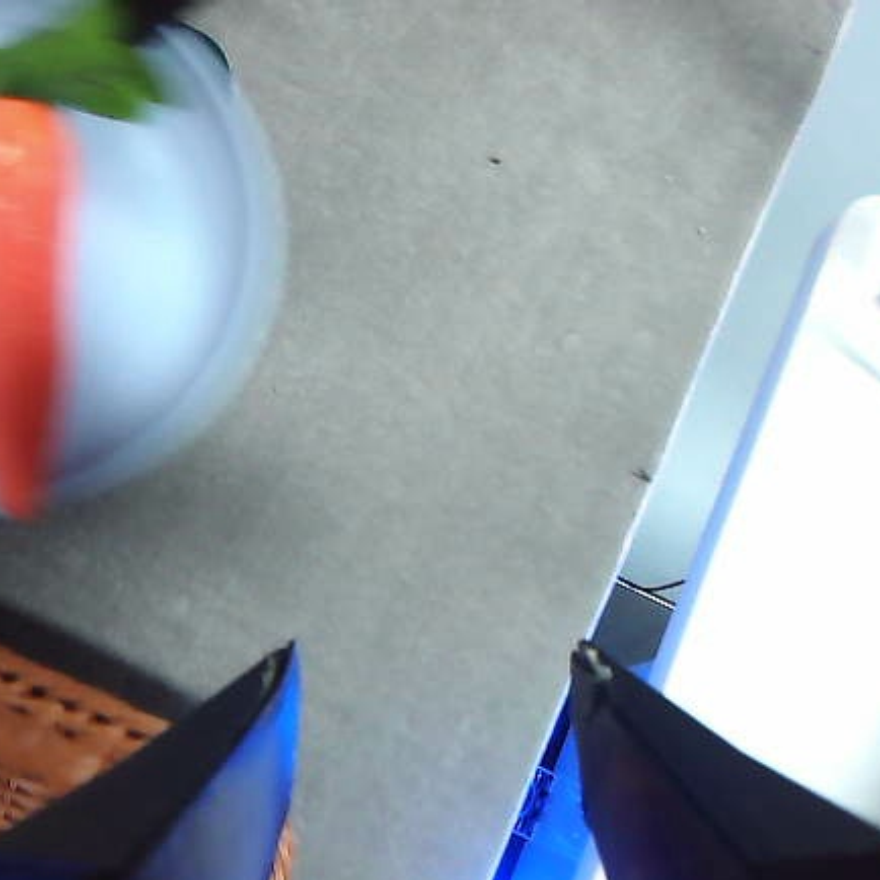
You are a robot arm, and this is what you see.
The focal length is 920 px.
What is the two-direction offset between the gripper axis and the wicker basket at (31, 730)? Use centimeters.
left 13.3 cm, then down 10.9 cm
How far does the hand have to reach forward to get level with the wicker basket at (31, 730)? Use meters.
0.142 m
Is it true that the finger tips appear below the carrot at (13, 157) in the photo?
yes
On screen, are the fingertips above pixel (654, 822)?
yes
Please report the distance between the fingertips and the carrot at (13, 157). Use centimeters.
22.8 cm
